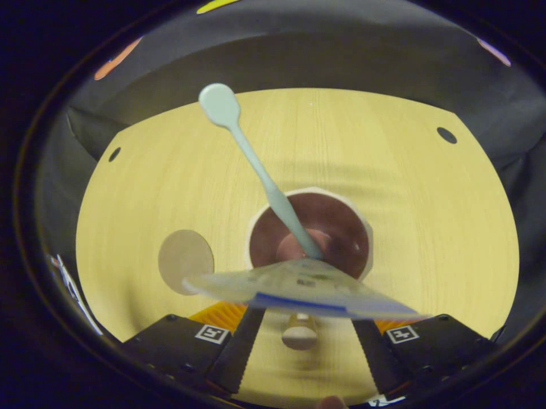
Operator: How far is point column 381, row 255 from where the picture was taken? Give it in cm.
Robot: 17.2 cm
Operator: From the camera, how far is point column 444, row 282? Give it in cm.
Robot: 13.9 cm
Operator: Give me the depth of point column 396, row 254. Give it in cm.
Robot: 16.9 cm
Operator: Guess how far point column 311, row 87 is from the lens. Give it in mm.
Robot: 332 mm
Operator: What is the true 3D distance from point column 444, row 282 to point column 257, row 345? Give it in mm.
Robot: 246 mm
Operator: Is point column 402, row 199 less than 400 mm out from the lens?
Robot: Yes
